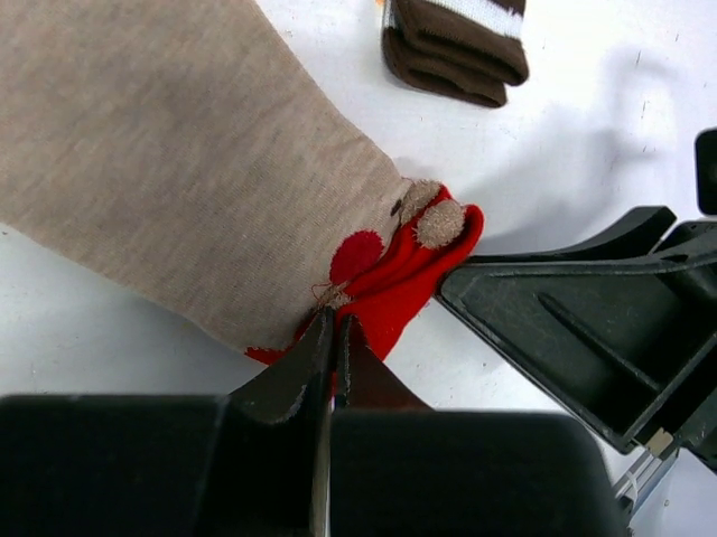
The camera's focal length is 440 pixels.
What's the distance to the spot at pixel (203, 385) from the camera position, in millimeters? 136 mm.
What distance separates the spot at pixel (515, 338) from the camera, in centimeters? 15.4 cm.
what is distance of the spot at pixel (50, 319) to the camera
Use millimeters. 106 mm.
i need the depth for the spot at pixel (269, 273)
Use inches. 5.2 in.
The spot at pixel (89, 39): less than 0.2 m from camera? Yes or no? Yes.
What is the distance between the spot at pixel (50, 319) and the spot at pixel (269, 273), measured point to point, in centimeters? 5.7 cm.
